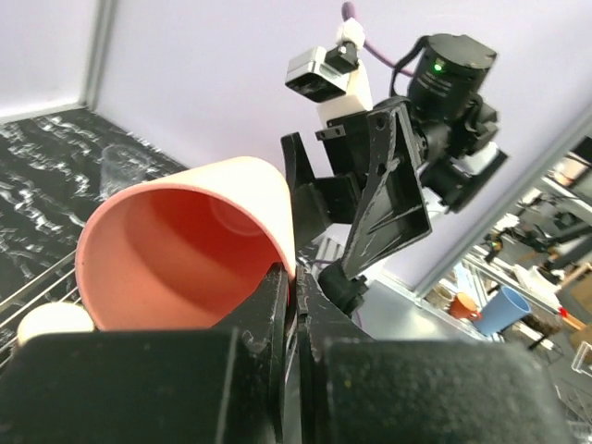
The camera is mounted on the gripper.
[request] The surface at [69, 173]: more than 20 in from the lens or not?
[reply] Yes
[request] how far away is the surface at [89, 252] from the camera in this shot
[inches]
[reply] 5.1
[request] Camera-wise, the surface at [559, 232] or the surface at [119, 289], which is closer?
[reply] surface at [119, 289]
[request] Which object has the greater depth, the surface at [352, 240] or the surface at [221, 89]?
[reply] surface at [221, 89]
[request] Distance of the surface at [352, 240] relative to the surface at [332, 222], in inches?
[reply] 4.6
